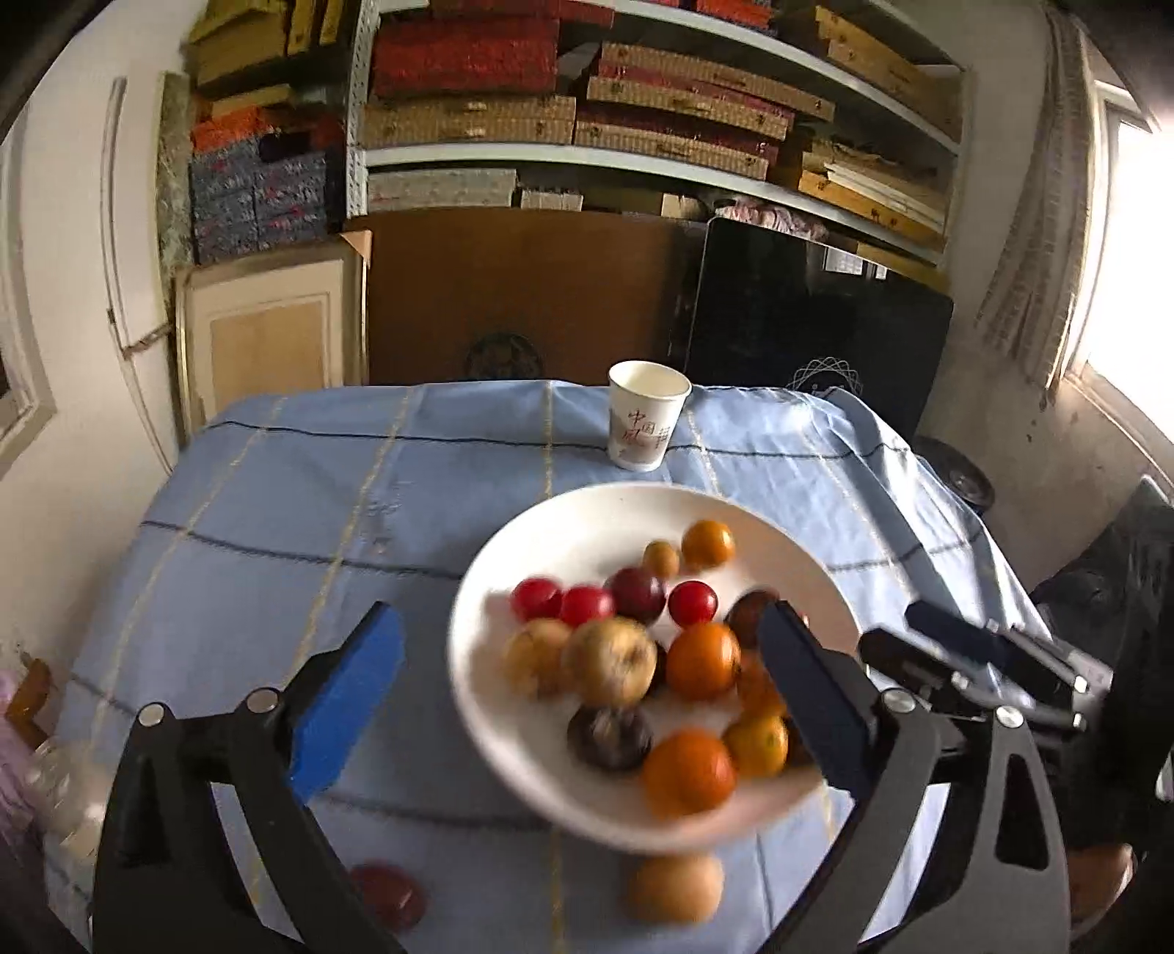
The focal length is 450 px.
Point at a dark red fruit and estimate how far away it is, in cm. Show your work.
Location: (637, 594)
Opposite edges: (628, 567), (648, 624)
Apparent size = sqrt((648 - 628)^2 + (624 - 567)^2) = 60 px
Physical size: about 3.7 cm
Distance = focal length * physical size / apparent size = 450 * 3.7 / 60 = 27.8 cm
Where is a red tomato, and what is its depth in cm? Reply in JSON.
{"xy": [690, 601], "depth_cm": 25.7}
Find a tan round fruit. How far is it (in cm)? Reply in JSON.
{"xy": [609, 657], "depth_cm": 19.5}
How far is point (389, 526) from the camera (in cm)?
32.9
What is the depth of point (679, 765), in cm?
16.7
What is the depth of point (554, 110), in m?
0.821
